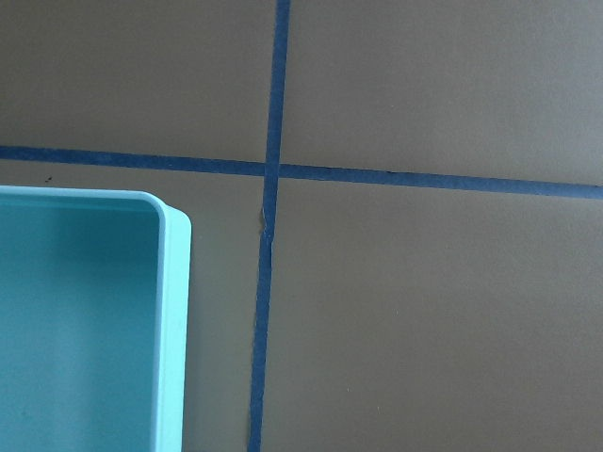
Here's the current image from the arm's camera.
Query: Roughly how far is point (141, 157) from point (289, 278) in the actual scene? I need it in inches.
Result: Best guess: 6 inches.
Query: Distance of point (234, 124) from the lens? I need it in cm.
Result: Somewhere near 32 centimeters.
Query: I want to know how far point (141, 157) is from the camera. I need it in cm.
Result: It's roughly 32 centimeters from the lens.
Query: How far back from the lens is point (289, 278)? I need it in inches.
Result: That's 13 inches.
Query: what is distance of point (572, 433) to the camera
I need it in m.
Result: That's 0.34 meters.
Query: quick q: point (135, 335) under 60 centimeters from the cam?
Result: yes
